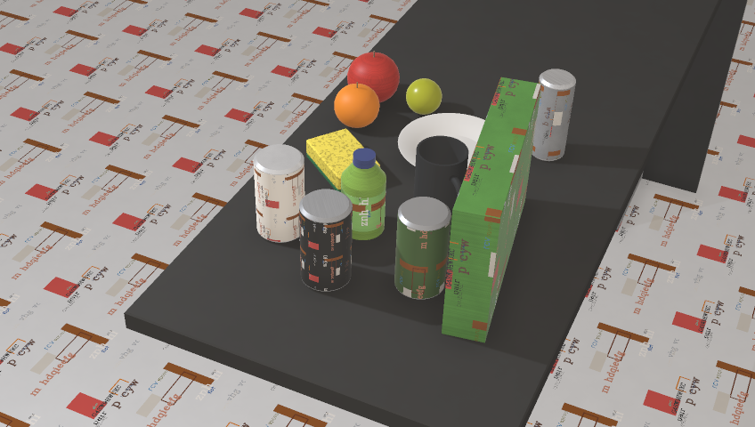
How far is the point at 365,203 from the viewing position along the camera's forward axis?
1.450 metres

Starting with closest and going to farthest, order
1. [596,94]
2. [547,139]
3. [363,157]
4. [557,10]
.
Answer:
[363,157] < [547,139] < [596,94] < [557,10]

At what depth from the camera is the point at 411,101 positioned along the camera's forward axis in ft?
5.599

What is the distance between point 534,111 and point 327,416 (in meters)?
1.186

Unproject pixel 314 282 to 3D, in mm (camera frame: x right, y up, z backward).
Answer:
(-80, -88, -1396)

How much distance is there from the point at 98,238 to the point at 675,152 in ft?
5.177

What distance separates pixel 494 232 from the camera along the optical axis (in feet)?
4.049

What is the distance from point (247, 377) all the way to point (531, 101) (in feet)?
4.236

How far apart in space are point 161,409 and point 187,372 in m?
0.120

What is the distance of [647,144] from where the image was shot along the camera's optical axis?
1688mm

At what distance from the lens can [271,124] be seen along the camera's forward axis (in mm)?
3284

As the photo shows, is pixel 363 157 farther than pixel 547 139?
No

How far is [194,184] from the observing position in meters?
3.041

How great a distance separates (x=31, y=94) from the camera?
3.372m

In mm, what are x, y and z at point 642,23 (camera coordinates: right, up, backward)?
(481, 345, -1989)

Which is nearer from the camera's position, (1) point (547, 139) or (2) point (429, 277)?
(2) point (429, 277)

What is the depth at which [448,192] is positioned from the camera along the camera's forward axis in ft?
4.806
